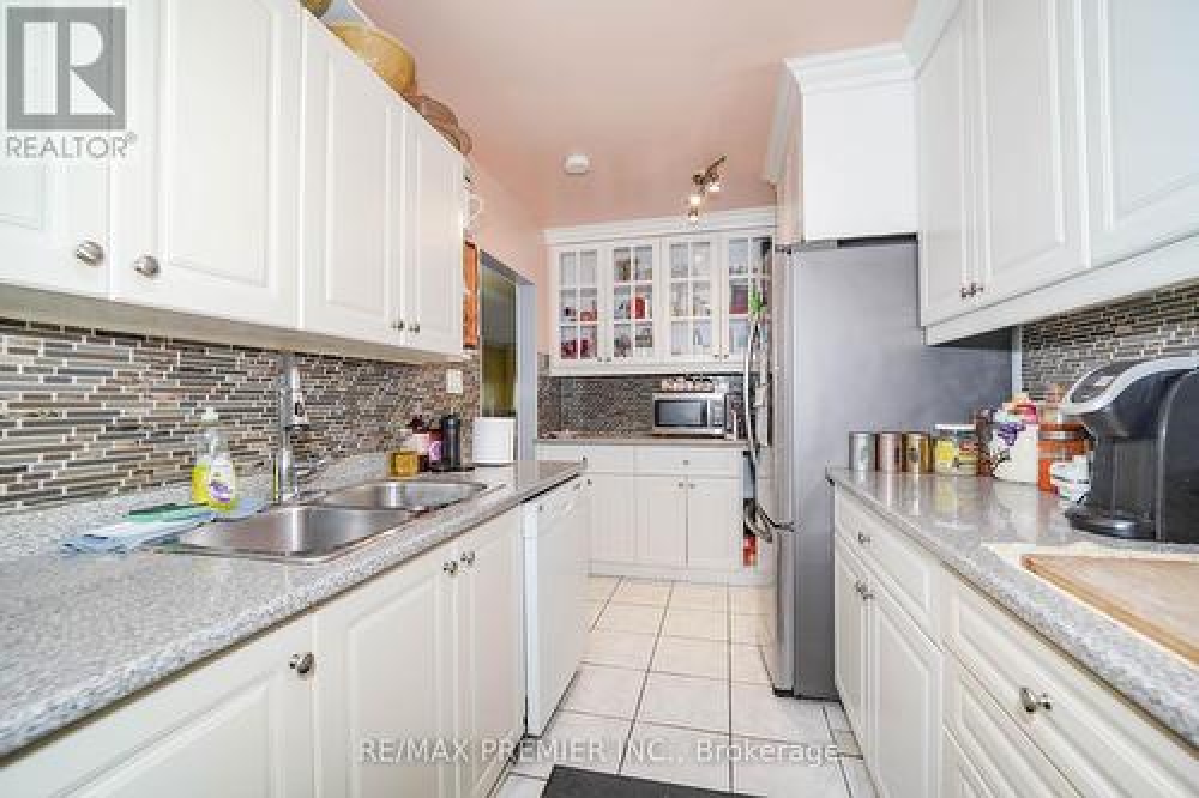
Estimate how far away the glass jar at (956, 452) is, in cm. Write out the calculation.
Edges: (956, 423), (956, 474)
True size ≈ 17.4 cm
Apparent size = 474 - 423 = 51 px
Focal length ≈ 490 px
Distance from the camera = focal length × true size / apparent size = 490 × 17.4 / 51 = 167.2 cm
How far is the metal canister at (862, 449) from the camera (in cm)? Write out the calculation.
Edges: (863, 431), (863, 472)
True size ≈ 15.1 cm
Apparent size = 472 - 431 = 41 px
Distance from the camera = focal length × true size / apparent size = 490 × 15.1 / 41 = 180.5 cm
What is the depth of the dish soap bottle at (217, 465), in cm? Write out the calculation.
Edges: (213, 407), (213, 508)
True size ≈ 24.0 cm
Apparent size = 508 - 407 = 101 px
Distance from the camera = focal length × true size / apparent size = 490 × 24.0 / 101 = 116.4 cm
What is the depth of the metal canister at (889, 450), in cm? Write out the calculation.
Edges: (890, 431), (890, 473)
True size ≈ 14.9 cm
Apparent size = 473 - 431 = 42 px
Distance from the camera = focal length × true size / apparent size = 490 × 14.9 / 42 = 173.8 cm
